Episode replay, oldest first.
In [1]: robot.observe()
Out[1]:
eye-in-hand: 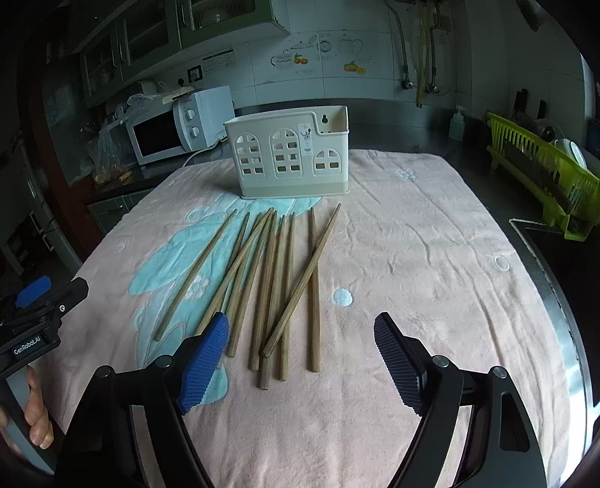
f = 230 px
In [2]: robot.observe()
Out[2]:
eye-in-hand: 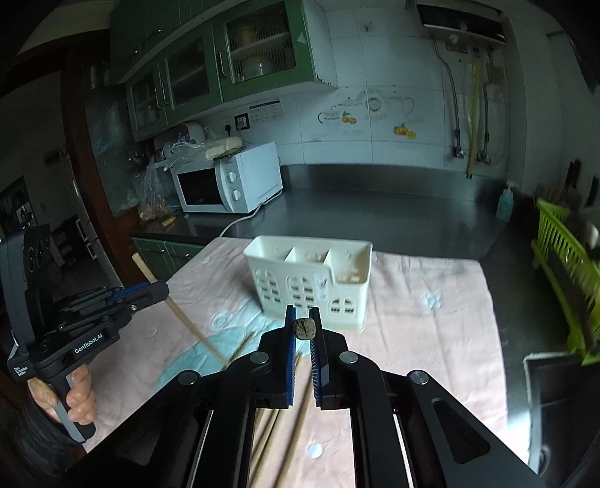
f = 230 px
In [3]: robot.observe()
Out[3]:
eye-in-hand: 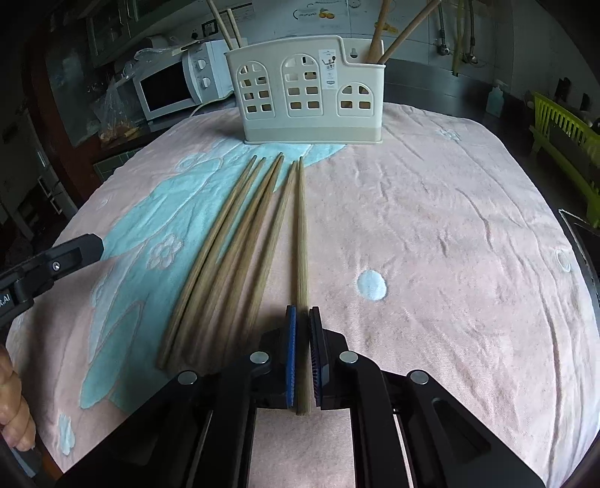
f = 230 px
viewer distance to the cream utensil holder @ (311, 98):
0.230 m
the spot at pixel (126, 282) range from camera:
0.164 m
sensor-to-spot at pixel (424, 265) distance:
0.143 m
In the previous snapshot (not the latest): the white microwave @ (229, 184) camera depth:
0.842 m
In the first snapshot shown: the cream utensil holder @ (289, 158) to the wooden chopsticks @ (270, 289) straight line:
0.212 m
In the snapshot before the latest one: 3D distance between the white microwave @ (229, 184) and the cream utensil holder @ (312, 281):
0.664 m
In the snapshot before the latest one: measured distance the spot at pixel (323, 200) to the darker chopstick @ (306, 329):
0.895 m
